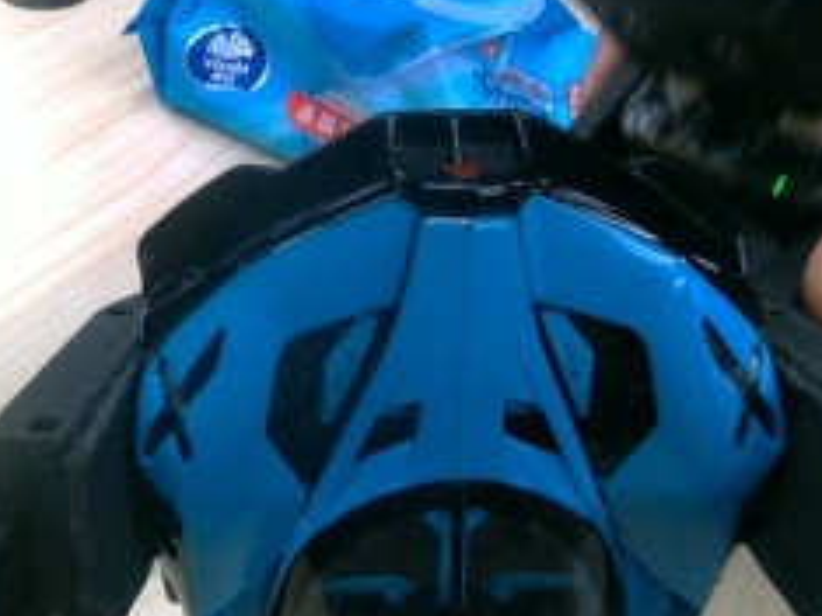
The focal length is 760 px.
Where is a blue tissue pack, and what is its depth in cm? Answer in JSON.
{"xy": [309, 26], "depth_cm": 29.4}
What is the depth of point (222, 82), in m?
0.319
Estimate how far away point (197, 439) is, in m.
0.070
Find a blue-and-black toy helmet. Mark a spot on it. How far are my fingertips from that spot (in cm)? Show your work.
Where the fingertips would meet: pixel (433, 330), depth ≈ 11.2 cm
Blue-and-black toy helmet: pixel (459, 435), depth ≈ 6.8 cm
Forward = object depth - fingertip depth = 6.8 - 11.2 = -4.4 cm
Right of the fingertips ≈ -0.2 cm
Down from the fingertips ≈ 0.7 cm
Total distance = √(forward² + right² + down²) = √((-4.4)² + (-0.2)² + 0.7²) = 4.5 cm
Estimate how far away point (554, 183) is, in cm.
6.6
